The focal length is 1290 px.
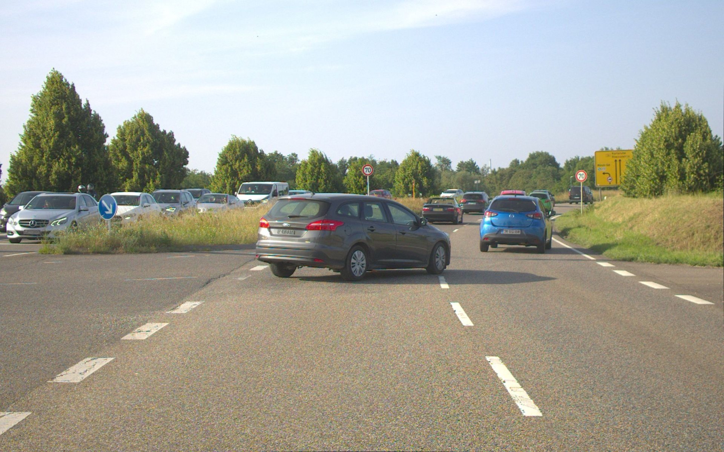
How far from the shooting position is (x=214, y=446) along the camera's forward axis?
306 inches

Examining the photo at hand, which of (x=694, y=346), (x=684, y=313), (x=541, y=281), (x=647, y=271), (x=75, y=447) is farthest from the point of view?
(x=647, y=271)

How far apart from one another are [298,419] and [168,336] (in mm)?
5123

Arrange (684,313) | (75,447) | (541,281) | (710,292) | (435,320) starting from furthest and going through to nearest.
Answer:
(541,281) > (710,292) > (684,313) > (435,320) > (75,447)

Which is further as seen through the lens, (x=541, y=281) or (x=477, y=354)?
(x=541, y=281)

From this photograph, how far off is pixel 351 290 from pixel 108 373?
9425 mm

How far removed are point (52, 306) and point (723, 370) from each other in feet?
29.8

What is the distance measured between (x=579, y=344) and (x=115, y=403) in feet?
18.9

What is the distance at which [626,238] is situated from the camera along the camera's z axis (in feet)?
126

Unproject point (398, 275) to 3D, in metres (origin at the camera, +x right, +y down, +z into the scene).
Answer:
(0.73, 0.99, 23.99)

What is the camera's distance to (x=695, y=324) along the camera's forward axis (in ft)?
51.3

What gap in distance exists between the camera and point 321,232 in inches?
835

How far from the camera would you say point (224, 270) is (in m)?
24.9

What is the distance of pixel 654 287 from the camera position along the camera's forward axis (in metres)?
21.9

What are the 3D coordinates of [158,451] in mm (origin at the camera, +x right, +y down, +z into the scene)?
(-1196, 1356, 7671)

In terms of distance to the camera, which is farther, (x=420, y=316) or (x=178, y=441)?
(x=420, y=316)

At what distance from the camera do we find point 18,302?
57.3ft

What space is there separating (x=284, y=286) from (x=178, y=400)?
11642 millimetres

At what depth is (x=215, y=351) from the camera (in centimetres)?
1236

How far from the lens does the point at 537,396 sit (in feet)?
32.4

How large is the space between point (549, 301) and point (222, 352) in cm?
738

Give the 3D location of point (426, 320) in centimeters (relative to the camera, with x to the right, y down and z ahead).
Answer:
(81, 118, 1558)

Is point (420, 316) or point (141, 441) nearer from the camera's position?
point (141, 441)
